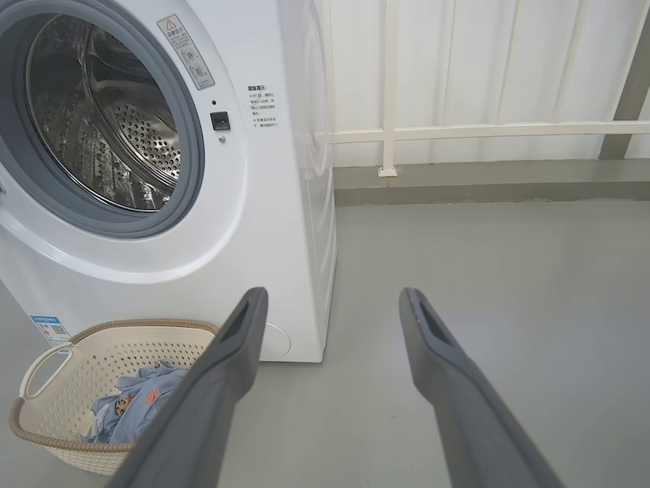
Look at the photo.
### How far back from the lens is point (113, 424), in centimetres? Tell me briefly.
Along the camera's viewing axis, point (113, 424) is 47.0 cm out.

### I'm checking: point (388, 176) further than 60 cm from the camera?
Yes.

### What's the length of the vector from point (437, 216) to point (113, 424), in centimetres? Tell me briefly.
The vector from point (437, 216) to point (113, 424) has a length of 96.9 cm.

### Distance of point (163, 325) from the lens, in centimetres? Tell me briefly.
In this image, the depth of point (163, 325) is roughly 56.6 cm.

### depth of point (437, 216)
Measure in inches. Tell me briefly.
Point (437, 216) is at a depth of 42.8 in.

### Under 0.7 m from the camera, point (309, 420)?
Yes.

